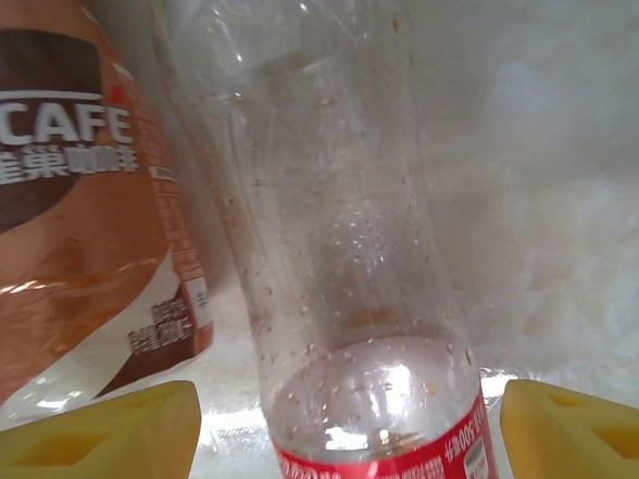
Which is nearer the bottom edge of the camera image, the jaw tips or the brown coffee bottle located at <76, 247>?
The jaw tips are nearer the bottom of the camera image than the brown coffee bottle located at <76, 247>.
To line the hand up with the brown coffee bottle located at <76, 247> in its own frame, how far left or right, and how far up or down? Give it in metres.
Move the gripper 0.064 metres left and 0.028 metres up.
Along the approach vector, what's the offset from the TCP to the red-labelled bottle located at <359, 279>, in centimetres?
Estimated 6.2 centimetres.
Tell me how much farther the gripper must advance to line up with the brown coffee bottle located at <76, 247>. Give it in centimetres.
2.1 centimetres in the pointing direction.
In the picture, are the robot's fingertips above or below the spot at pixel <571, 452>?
In the picture, the robot's fingertips are above the spot at pixel <571, 452>.
